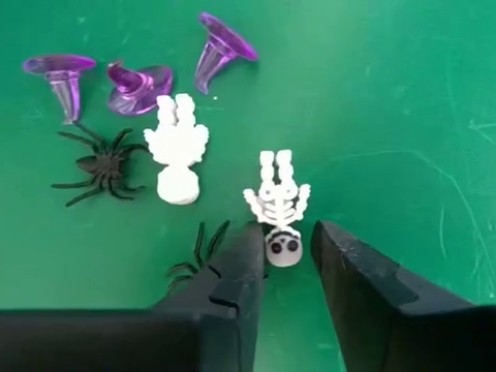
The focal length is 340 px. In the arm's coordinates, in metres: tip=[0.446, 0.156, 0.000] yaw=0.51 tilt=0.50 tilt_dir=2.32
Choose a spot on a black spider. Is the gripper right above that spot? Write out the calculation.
Black spider: pixel (101, 164)
Where the gripper would land: (298, 241)
Offset right in the picture ≈ -0.066 m
Offset up in the picture ≈ 0.025 m
Picture right, in the arm's axes = (cos(yaw), sin(yaw)) = (cos(0.51), sin(0.51)) = (0.873, 0.488)
Picture up, in the arm's axes = (-sin(yaw), cos(yaw)) = (-0.488, 0.873)
Move = offset right · picture right + offset up · picture up = -0.066 · (0.873, 0.488) + 0.025 · (-0.488, 0.873) = (-0.070, -0.010) m
New position = tip + move = (0.446, 0.156) + (-0.070, -0.010) = (0.376, 0.146) m
Length of the move = √((-0.070)² + (-0.010)²) = 0.071 m
Lined up (within 0.02 m)? 0.071 ≥ 0.02, so no
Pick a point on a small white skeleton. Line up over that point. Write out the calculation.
Small white skeleton: pixel (274, 208)
Where the gripper would land: (298, 241)
Offset right in the picture ≈ -0.008 m
Offset up in the picture ≈ 0.011 m
Picture right, in the arm's axes = (cos(yaw), sin(yaw)) = (cos(0.51), sin(0.51)) = (0.873, 0.488)
Picture up, in the arm's axes = (-sin(yaw), cos(yaw)) = (-0.488, 0.873)
Move = offset right · picture right + offset up · picture up = -0.008 · (0.873, 0.488) + 0.011 · (-0.488, 0.873) = (-0.012, 0.006) m
New position = tip + move = (0.446, 0.156) + (-0.012, 0.006) = (0.434, 0.162) m
Length of the move = √((-0.012)² + 0.006²) = 0.013 m
Already lined up (within 0.02 m)? 0.013 < 0.02, so yes
